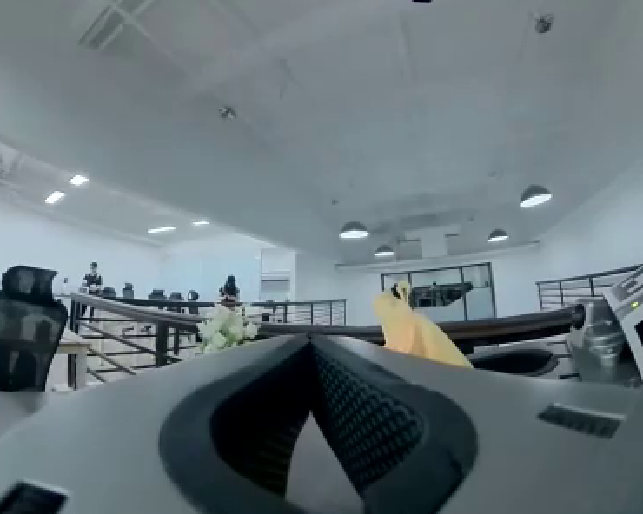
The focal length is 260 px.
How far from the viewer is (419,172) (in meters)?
4.96

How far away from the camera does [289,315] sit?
5.82 metres

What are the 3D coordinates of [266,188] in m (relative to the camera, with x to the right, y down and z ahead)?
(-0.984, -1.215, 4.495)

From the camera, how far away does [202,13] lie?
5.378 feet

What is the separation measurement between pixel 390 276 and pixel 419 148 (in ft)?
10.94

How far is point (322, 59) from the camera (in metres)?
2.39

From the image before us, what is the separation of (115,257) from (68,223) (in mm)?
1303

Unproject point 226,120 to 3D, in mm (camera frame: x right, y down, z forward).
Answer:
(-1442, -2027, 3442)

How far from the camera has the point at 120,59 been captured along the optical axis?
1.90 metres

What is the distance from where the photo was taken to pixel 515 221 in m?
6.00

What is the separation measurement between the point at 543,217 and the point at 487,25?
5.89 metres

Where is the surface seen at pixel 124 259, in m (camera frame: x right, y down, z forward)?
(-4.474, 0.217, 5.164)

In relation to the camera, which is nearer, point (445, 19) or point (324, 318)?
point (445, 19)

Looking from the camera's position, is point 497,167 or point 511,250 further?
point 511,250

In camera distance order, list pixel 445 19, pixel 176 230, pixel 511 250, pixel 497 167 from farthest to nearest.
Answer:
pixel 511 250 > pixel 176 230 > pixel 497 167 > pixel 445 19

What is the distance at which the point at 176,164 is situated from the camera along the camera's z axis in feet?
9.51

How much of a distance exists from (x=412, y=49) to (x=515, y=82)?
5.274 ft

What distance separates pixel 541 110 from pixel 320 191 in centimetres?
454.0

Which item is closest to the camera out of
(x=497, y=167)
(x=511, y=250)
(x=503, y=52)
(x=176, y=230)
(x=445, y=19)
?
(x=445, y=19)

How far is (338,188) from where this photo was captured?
18.570 feet

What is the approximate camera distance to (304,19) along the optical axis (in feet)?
6.12

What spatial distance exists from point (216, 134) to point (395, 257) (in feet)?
16.24
